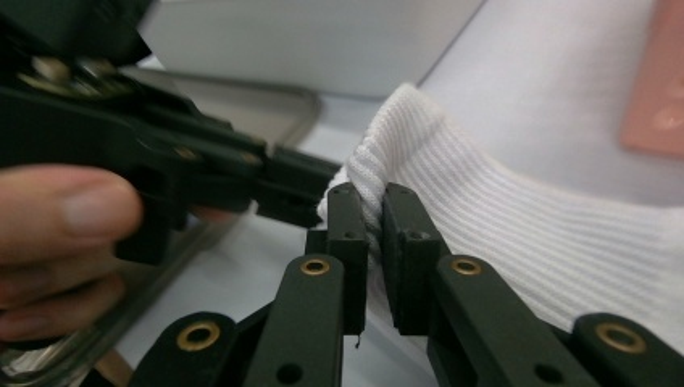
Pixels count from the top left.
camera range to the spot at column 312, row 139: 0.227m
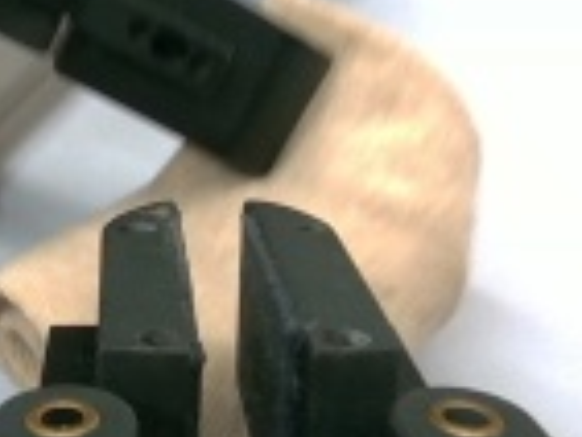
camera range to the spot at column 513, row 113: 0.201m
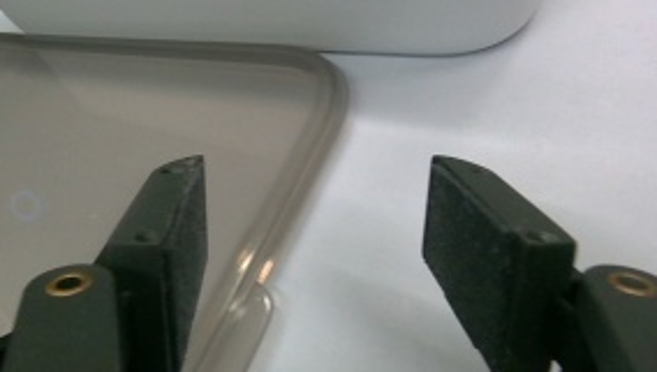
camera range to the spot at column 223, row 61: 0.215m
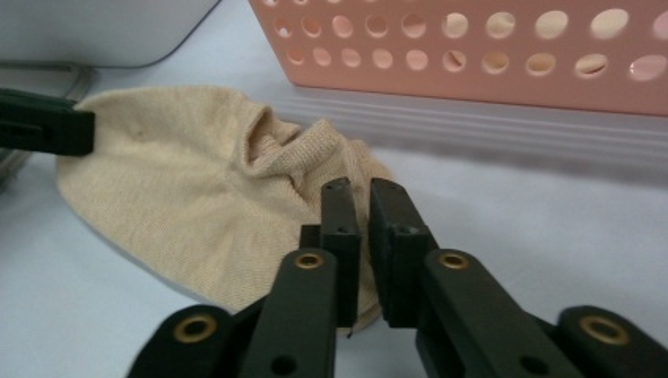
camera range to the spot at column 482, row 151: 0.134m
